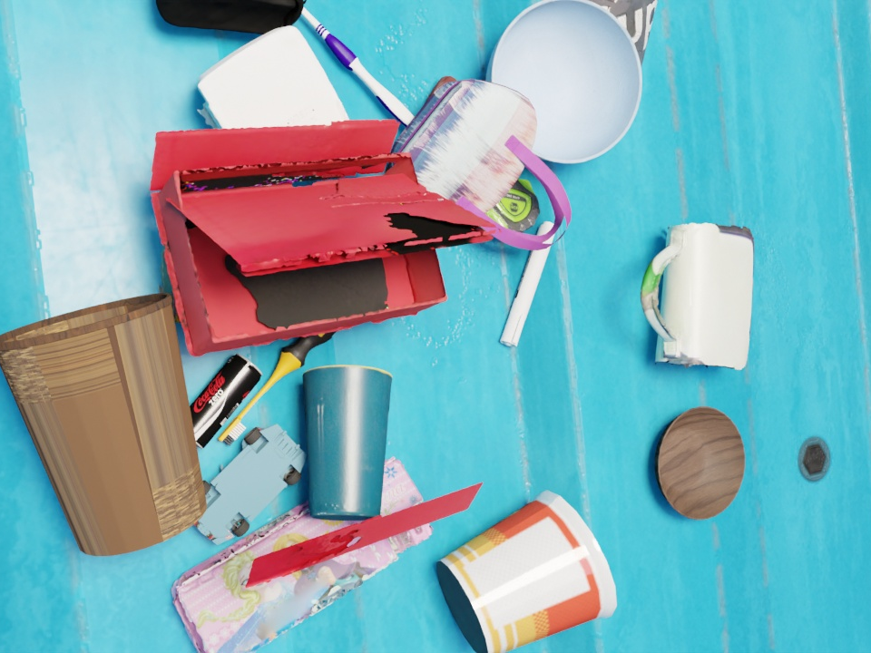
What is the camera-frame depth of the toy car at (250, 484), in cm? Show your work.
Edge pixels: (197, 530), (291, 438)
Actual span parallel to the image plane ~ 11.2 cm
Span in pixels = sqrt((291 - 197)**2 + (530 - 438)**2) = 132 px
Focal length ~ 830 px
Depth = focal length * actual span / span in pixels = 830 * 11.2 / 132 = 70.4 cm
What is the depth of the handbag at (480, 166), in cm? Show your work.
Edge pixels: (418, 112), (570, 220)
Actual span parallel to the image plane ~ 16.8 cm
Span in pixels = sqrt((570 - 418)**2 + (220 - 112)**2) = 186 px
Depth = focal length * actual span / span in pixels = 830 * 16.8 / 186 = 75.0 cm
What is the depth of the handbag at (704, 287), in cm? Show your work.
Edge pixels: (696, 222), (696, 365)
Actual span parallel to the image plane ~ 14.6 cm
Span in pixels = 365 - 222 = 143 px
Depth = focal length * actual span / span in pixels = 830 * 14.6 / 143 = 84.7 cm
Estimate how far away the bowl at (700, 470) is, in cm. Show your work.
Edge pixels: (700, 406), (700, 520)
Actual span parallel to the image plane ~ 12.2 cm
Span in pixels = 520 - 406 = 114 px
Depth = focal length * actual span / span in pixels = 830 * 12.2 / 114 = 88.8 cm
